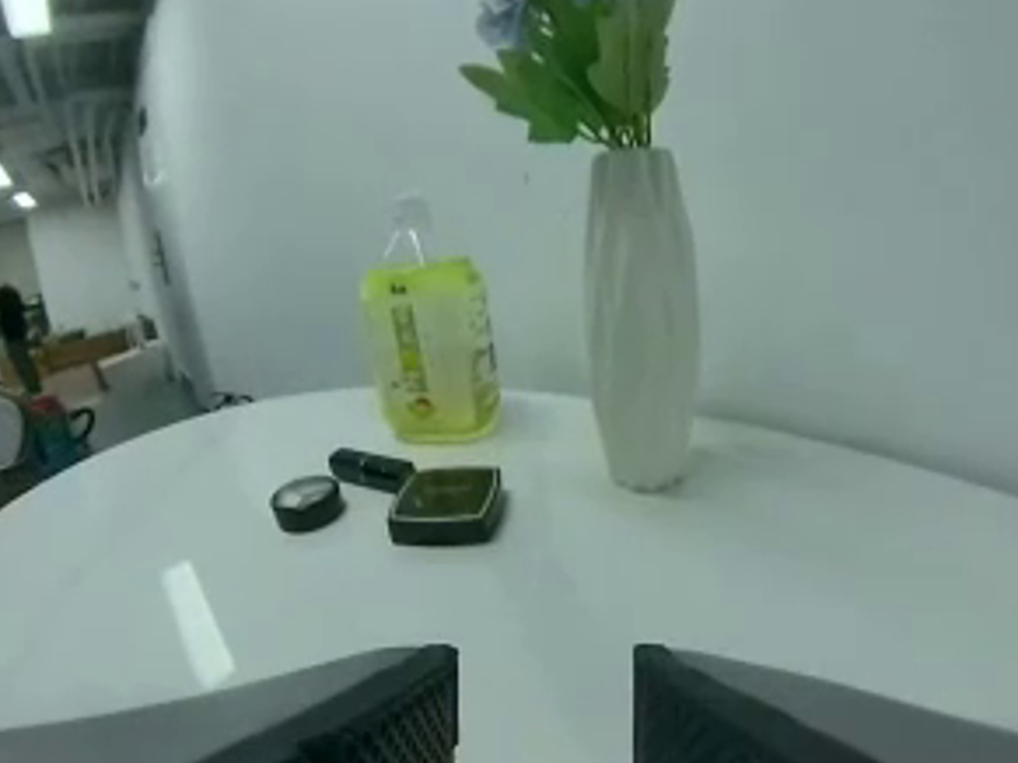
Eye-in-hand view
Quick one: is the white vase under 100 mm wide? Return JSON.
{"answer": true}

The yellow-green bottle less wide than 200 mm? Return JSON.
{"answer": true}

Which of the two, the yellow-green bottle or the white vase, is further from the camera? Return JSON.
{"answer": "yellow-green bottle"}

